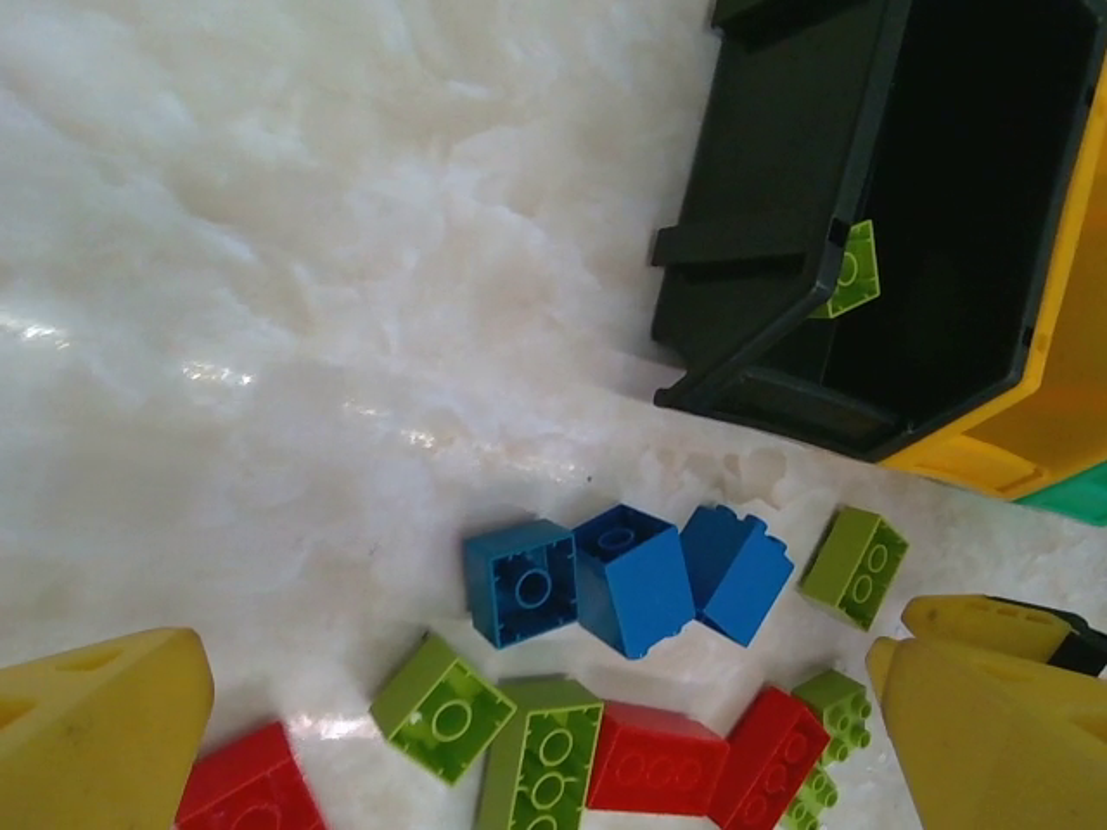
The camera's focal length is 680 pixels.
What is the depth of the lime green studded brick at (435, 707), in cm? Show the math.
True size ≈ 3.6 cm
Edge pixels: (397, 674), (483, 749)
Size in the image = √((483 - 397)² + (749 - 674)²) = 114 px
Depth = focal length × true size / size in the image = 680 × 3.6 / 114 = 21.5 cm
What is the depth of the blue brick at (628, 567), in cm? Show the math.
True size ≈ 5.3 cm
Edge pixels: (617, 507), (644, 653)
Size in the image = √((644 - 617)² + (653 - 507)²) = 148 px
Depth = focal length × true size / size in the image = 680 × 5.3 / 148 = 24.4 cm
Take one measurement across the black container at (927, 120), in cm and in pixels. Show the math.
True size ≈ 13.1 cm
Edge pixels: (695, 156), (1051, 247)
Size in the image = √((1051 - 695)² + (247 - 156)²) = 367 px
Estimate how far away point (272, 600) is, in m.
0.20
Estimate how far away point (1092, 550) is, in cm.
48.5
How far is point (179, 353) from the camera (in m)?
0.18
